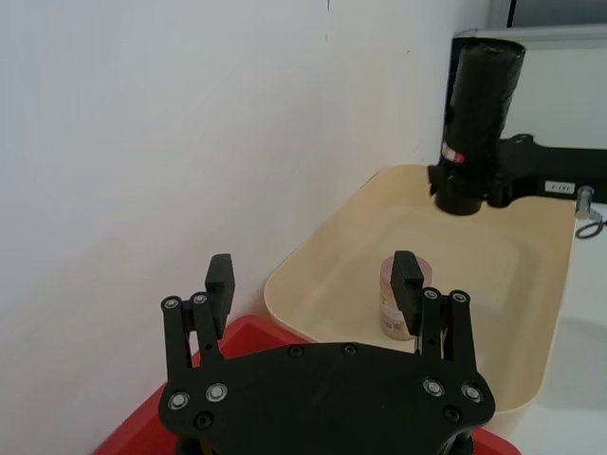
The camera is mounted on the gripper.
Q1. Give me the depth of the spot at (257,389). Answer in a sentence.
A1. The z-distance from the camera to the spot at (257,389) is 100 millimeters.

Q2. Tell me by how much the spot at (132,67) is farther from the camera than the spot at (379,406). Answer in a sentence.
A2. Taking the spot at (379,406) as the reference, the spot at (132,67) is farther away by 114 millimeters.

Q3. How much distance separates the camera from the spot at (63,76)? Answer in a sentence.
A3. The camera's distance to the spot at (63,76) comes out to 182 millimeters.

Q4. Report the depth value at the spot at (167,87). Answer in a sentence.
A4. The camera's distance to the spot at (167,87) comes out to 231 millimeters.

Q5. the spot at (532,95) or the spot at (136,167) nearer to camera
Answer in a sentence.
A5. Comparing the spot at (532,95) with the spot at (136,167), the nearer to the camera is the spot at (136,167).

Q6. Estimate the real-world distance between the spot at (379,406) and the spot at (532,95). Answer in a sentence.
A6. The segment joining the spot at (379,406) and the spot at (532,95) has a length of 715 millimeters.

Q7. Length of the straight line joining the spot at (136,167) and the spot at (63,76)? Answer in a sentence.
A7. A string stretched from the spot at (136,167) to the spot at (63,76) would measure 62 millimeters.

